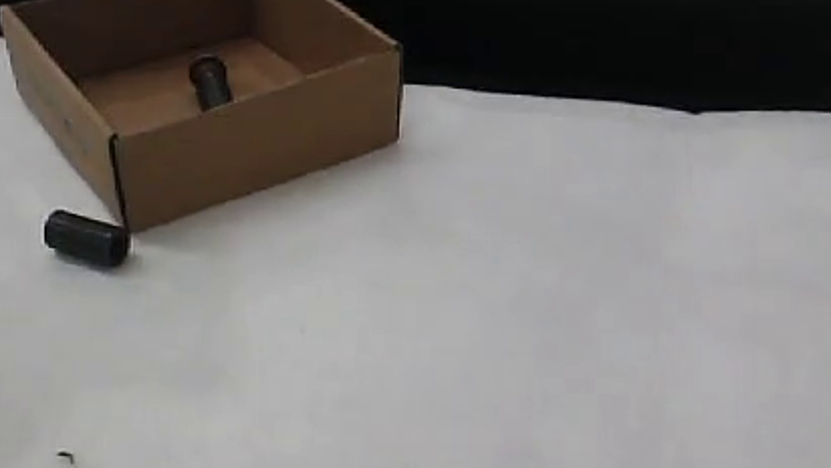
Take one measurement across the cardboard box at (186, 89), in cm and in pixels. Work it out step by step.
Actual size ≈ 17.8 cm
Endpoints: (45, 125), (389, 39)
Size in pixels = √((389 - 45)² + (125 - 39)²) = 355 px
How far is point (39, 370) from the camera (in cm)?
39.1
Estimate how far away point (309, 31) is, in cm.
54.9
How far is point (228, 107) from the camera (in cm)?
44.6
